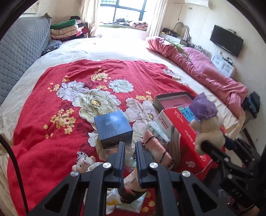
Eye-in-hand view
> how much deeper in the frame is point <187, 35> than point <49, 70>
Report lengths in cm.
Close to 176.2 cm.
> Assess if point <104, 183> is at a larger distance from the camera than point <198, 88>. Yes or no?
No.
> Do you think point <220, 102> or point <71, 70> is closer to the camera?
It looks like point <71, 70> is nearer.
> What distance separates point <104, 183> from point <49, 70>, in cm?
63.0 cm
